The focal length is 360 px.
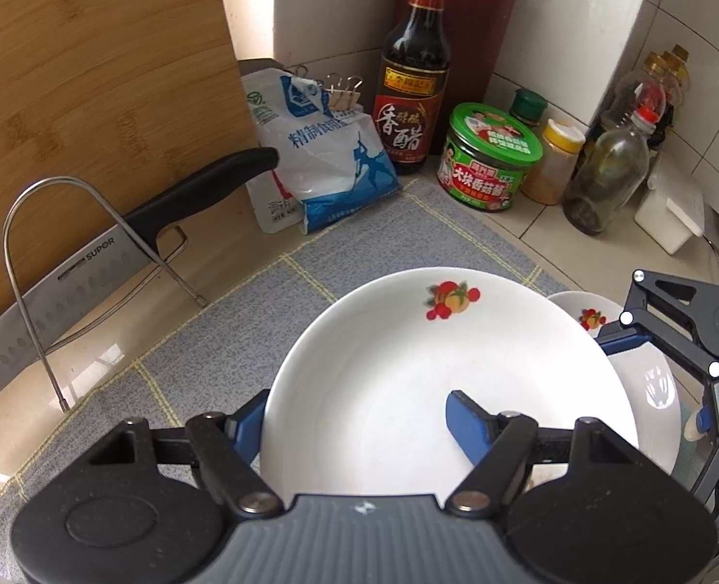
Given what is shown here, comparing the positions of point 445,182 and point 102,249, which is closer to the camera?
point 102,249

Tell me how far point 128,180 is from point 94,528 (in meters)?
0.224

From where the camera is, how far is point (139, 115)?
0.609ft

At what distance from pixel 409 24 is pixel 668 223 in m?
0.427

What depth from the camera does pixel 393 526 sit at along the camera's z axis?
0.051 metres

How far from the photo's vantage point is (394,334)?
17.2cm

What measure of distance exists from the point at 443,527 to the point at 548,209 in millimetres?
425

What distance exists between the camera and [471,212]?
0.364 meters

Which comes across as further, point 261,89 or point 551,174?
point 551,174

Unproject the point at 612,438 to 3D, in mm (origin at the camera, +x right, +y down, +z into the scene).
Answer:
(68, 38, 74)

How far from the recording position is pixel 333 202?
0.308 metres

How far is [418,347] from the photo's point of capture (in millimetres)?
175

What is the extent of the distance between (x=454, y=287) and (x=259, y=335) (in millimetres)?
149

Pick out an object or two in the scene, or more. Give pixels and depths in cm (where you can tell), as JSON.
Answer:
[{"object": "wire rack", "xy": [43, 237]}, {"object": "cleaver", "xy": [77, 285], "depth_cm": 18.6}, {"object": "wooden board", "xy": [101, 82], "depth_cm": 15.4}, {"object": "salt bag", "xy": [319, 169], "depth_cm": 29.7}]

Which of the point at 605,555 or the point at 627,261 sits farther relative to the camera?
the point at 627,261

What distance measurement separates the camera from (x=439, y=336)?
177 mm

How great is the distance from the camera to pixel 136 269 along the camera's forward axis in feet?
0.734

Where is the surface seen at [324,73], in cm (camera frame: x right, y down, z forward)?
(-3.9, -23.9, 34.3)
